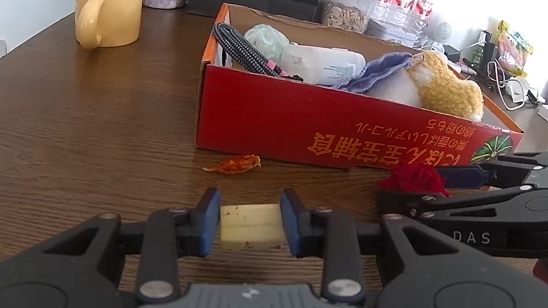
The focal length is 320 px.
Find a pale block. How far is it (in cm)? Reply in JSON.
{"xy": [249, 224], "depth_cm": 13.1}
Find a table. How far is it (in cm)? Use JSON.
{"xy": [38, 109], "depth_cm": 24.8}
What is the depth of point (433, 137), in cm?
24.2
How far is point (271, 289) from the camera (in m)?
0.059
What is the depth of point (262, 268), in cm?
16.8
